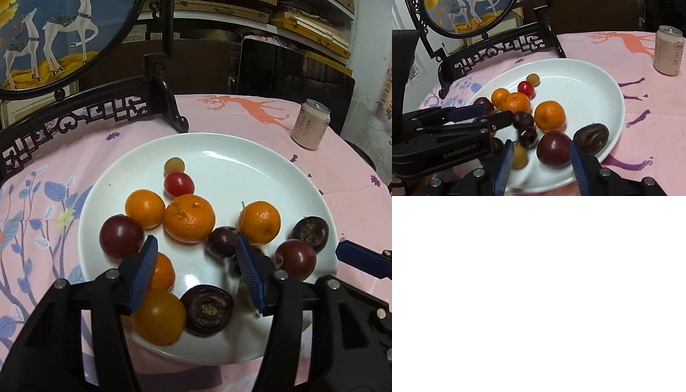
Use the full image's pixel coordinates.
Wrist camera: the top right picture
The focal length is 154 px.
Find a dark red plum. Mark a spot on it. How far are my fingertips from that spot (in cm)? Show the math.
Where the fingertips would meet: at (544, 146), depth ≈ 12.9 cm
Dark red plum: at (554, 149), depth ≈ 14.7 cm
Forward = object depth − fingertip depth = 14.7 − 12.9 = 1.8 cm
Right of the fingertips ≈ 1.0 cm
Down from the fingertips ≈ 0.8 cm
Total distance = √(forward² + right² + down²) = √(1.8² + 1.0² + 0.8²) = 2.2 cm
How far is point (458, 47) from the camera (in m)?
1.257
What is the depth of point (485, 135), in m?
0.107
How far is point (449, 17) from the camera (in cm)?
31.8
